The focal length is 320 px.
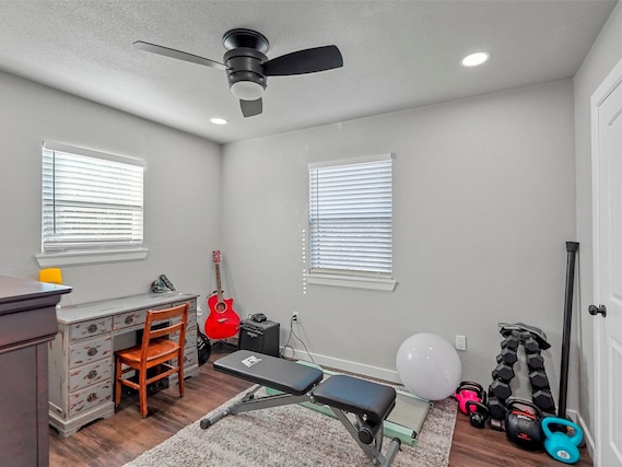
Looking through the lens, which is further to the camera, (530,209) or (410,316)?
(410,316)

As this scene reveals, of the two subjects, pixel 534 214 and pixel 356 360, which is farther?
pixel 356 360

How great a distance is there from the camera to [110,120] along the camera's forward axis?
9.90ft

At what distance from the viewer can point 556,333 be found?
2359 millimetres

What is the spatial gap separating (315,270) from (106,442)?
85.9 inches

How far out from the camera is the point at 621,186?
148 cm

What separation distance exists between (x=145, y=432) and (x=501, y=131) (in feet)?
11.7

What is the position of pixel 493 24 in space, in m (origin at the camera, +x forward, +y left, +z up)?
(1.74, -1.03, 1.17)

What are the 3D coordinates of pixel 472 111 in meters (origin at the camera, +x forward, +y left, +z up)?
(2.65, -1.39, 1.05)

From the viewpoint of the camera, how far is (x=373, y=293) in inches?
123

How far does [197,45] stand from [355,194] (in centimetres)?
188

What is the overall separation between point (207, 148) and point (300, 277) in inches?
79.0

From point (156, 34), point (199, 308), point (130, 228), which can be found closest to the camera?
point (156, 34)

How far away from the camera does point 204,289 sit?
13.0 feet

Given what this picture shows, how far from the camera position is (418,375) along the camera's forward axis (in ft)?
8.01

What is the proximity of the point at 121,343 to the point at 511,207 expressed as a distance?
12.0 ft

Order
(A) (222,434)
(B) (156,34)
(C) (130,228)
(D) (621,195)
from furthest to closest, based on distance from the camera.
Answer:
(C) (130,228) → (A) (222,434) → (B) (156,34) → (D) (621,195)

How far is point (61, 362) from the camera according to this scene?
2.31 metres

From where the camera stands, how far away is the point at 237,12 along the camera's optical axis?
1.68 meters

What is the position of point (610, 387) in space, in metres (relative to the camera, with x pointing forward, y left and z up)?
(1.60, -1.57, -0.81)

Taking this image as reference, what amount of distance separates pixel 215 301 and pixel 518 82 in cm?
369

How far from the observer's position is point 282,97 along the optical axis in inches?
107
